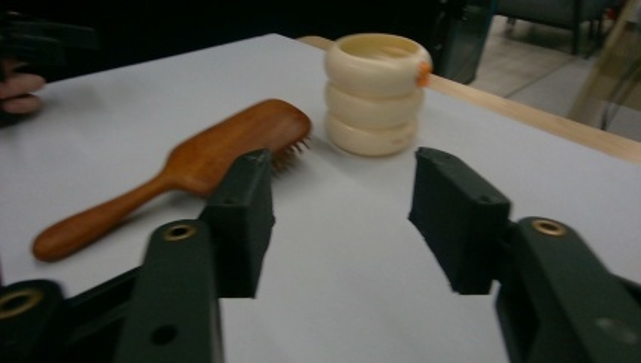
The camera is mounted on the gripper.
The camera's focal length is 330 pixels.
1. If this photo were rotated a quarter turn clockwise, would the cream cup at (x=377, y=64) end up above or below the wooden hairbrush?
below
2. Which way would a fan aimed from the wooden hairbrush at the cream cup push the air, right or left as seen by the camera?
right
